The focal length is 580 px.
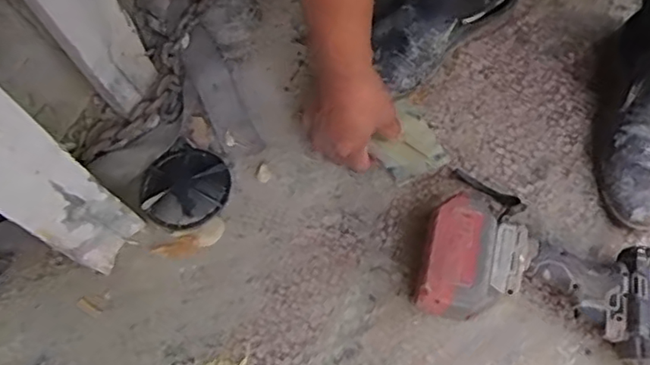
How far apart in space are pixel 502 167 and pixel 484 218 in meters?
0.127

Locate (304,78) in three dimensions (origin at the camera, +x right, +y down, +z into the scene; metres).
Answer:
(-0.027, -0.139, 0.776)

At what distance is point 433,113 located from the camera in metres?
0.744

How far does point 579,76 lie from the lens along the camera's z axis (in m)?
0.753

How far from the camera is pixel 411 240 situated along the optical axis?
67.7 centimetres

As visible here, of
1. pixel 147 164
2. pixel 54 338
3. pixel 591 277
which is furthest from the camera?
pixel 147 164

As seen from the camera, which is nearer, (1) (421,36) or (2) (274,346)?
(2) (274,346)

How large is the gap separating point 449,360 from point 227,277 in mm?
263

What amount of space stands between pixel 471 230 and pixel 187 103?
389mm

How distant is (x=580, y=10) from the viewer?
2.602 ft

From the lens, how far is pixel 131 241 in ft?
2.267

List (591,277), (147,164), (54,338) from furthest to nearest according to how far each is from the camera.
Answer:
(147,164)
(54,338)
(591,277)

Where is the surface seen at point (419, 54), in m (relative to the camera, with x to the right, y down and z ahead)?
(0.115, -0.157, 0.713)

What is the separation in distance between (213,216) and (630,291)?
0.455m

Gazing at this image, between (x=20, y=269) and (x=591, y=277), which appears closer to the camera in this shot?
(x=591, y=277)

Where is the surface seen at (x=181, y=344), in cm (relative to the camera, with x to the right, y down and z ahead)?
(-15.9, 18.0, 64.6)

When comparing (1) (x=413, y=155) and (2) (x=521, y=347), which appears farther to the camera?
(1) (x=413, y=155)

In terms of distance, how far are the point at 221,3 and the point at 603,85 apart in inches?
20.45

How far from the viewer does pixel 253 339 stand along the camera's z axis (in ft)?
2.111

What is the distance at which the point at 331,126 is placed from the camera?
2.021 feet

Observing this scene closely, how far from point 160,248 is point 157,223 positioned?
3.1 centimetres

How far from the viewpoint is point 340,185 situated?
2.337 ft

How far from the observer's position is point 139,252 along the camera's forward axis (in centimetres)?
68.9
